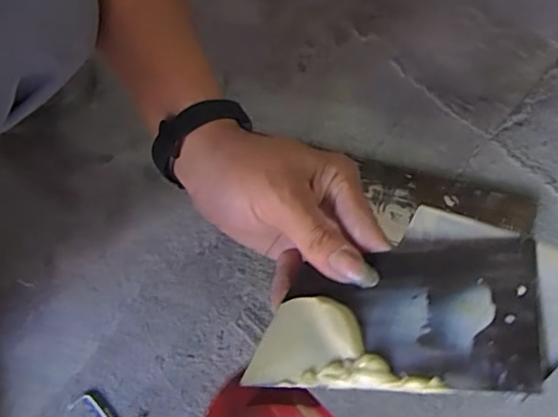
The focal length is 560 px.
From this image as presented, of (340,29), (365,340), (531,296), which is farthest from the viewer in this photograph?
(340,29)

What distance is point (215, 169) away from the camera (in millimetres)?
319

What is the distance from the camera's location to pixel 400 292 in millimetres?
278

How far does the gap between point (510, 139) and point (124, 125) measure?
1.476 feet

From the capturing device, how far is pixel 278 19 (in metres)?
0.71

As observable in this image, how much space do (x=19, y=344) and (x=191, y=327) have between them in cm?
18.4

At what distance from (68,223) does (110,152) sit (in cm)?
9.4

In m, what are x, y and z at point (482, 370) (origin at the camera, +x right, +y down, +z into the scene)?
(0.087, 0.069, 0.237)

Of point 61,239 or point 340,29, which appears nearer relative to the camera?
point 61,239

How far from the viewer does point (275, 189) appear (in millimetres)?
301

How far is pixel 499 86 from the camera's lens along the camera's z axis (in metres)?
0.67

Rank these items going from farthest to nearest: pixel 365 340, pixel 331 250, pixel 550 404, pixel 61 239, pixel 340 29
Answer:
pixel 340 29
pixel 61 239
pixel 550 404
pixel 331 250
pixel 365 340

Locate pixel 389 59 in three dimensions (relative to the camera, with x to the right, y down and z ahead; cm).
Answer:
(13.6, -18.3, 68.7)

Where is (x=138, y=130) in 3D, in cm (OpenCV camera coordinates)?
(-16.5, -9.1, 66.0)

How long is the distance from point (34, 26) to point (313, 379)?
0.816 feet

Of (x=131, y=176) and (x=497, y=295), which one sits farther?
(x=131, y=176)

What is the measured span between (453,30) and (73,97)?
475 mm

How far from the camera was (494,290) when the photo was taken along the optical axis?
0.837ft

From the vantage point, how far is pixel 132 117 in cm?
66.7

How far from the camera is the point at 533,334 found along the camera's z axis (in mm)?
236

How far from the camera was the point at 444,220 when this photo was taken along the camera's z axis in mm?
298

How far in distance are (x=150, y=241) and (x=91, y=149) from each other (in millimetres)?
135

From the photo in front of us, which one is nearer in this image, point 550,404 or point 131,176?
point 550,404
